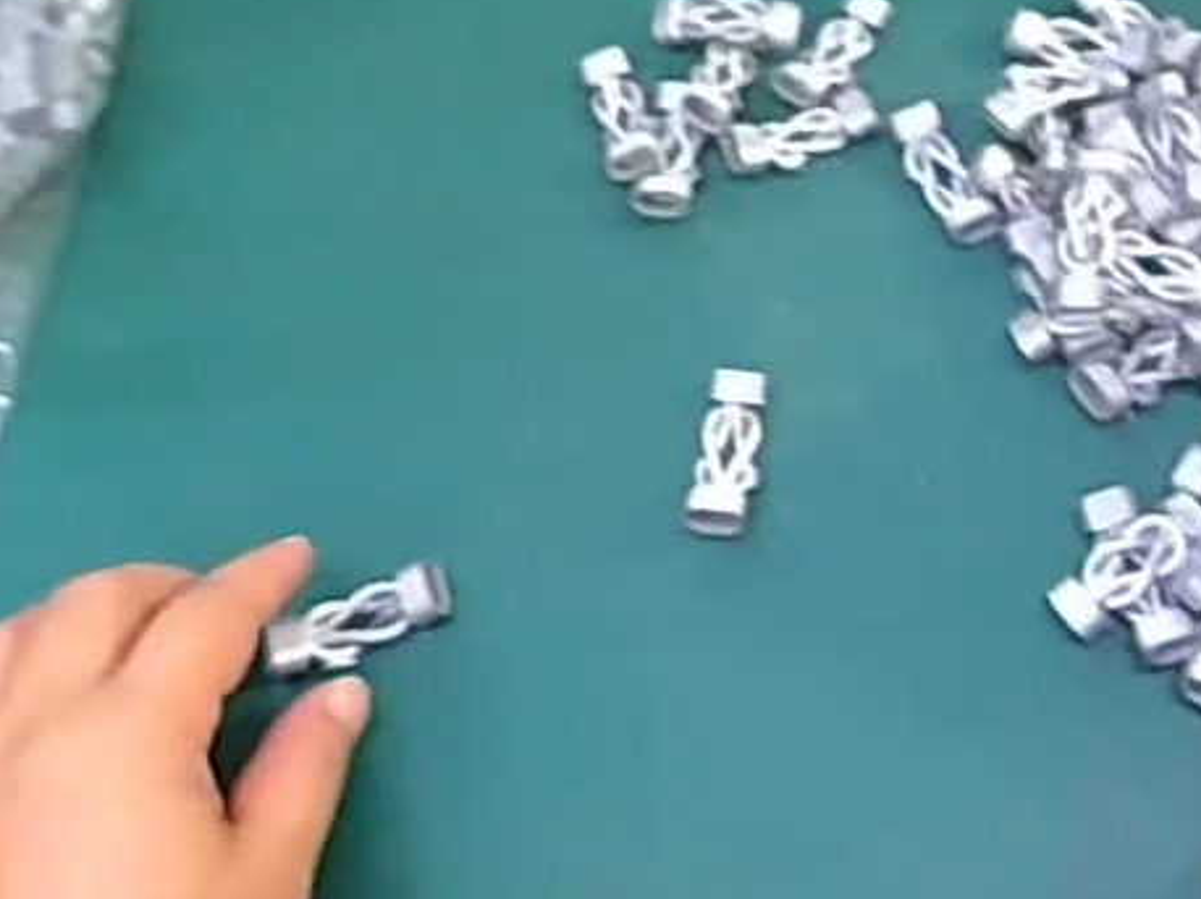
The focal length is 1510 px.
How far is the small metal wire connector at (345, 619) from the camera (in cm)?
37.6
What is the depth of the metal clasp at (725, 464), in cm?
39.3
